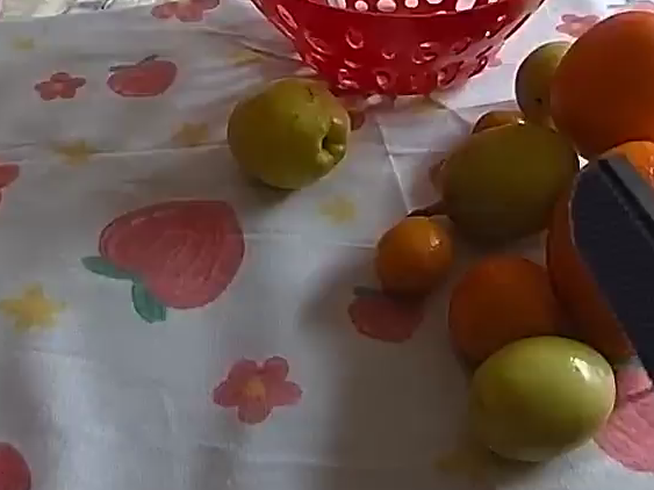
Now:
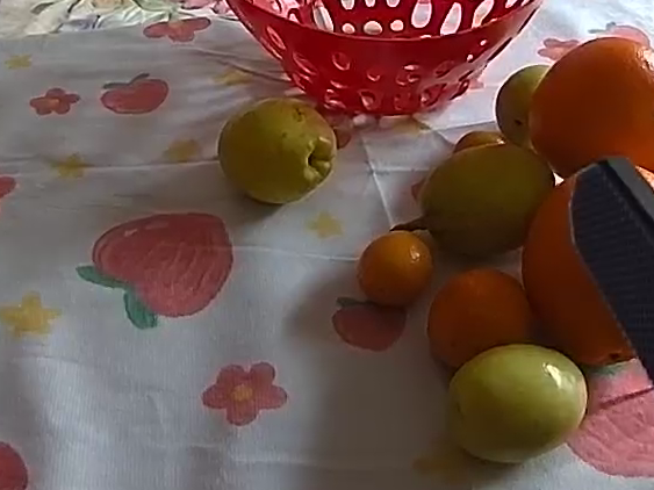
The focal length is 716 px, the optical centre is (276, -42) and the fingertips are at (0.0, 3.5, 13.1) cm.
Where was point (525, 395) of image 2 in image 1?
[550, 389]
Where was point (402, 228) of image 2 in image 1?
[420, 213]
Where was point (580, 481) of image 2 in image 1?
[607, 478]
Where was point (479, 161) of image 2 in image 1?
[499, 142]
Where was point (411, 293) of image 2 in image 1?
[430, 281]
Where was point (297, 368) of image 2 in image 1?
[312, 362]
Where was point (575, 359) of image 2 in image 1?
[602, 350]
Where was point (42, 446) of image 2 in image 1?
[45, 446]
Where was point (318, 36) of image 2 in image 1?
[331, 14]
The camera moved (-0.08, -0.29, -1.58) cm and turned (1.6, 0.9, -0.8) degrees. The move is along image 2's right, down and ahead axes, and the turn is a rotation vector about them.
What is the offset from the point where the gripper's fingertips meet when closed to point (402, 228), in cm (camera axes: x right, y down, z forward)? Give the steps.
In image 1: (420, 213)
Lens distortion: too large to triangulate
Depth by eye: about 34.1 cm
Right of the camera: about 6.4 cm
Down from the camera: about 13.7 cm
Offset = (right, down, depth) - fingertips = (6.4, 13.7, 34.1) - (0.0, 3.5, 13.1) = (6.4, 10.2, 21.0) cm
If I closed now, would that point be between the fingertips? no
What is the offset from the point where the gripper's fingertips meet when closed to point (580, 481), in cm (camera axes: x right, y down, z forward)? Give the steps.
In image 1: (607, 478)
Lens distortion: too large to triangulate
Depth by eye: about 20.5 cm
Right of the camera: about 11.9 cm
Down from the camera: about 20.5 cm
Offset = (right, down, depth) - fingertips = (11.9, 20.5, 20.5) - (0.0, 3.5, 13.1) = (11.9, 17.0, 7.4) cm
If I closed now, would that point be between the fingertips? no
